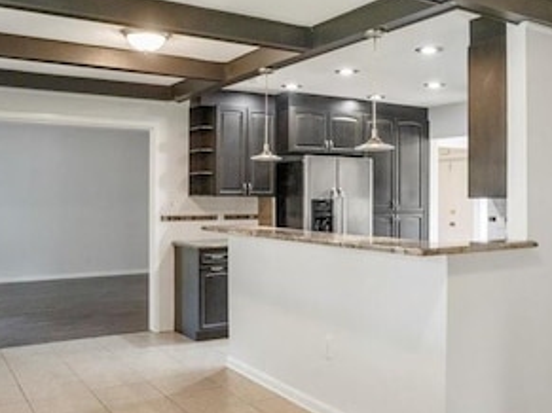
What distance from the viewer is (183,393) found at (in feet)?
14.8

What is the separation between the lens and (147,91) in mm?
6278

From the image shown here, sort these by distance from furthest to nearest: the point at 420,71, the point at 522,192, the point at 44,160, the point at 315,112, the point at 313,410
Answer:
the point at 44,160 → the point at 315,112 → the point at 420,71 → the point at 313,410 → the point at 522,192

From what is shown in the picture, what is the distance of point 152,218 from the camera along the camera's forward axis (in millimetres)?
6501

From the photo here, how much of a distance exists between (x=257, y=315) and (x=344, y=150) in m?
2.43

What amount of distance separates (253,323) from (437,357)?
1.97 meters

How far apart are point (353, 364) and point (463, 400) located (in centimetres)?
76

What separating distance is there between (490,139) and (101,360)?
3.67 meters

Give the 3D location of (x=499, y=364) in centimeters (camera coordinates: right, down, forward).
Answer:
(119, 84, 329)

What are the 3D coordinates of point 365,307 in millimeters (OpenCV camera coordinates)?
(520, 585, 3641)

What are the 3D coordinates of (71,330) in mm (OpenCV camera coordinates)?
(-2080, 1270, 6631)

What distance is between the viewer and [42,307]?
26.0 feet

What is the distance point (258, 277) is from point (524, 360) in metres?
2.06

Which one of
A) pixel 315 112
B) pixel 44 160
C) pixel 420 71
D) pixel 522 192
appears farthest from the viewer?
pixel 44 160

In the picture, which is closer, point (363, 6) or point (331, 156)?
point (363, 6)

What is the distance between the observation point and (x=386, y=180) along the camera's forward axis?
704 cm

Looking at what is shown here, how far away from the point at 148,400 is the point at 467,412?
218 cm

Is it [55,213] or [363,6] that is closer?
[363,6]

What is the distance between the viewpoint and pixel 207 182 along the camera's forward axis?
643 cm

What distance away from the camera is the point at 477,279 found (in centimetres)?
319

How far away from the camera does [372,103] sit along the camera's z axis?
6328 millimetres

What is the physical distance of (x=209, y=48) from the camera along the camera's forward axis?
4.81 metres

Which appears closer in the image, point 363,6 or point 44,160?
point 363,6
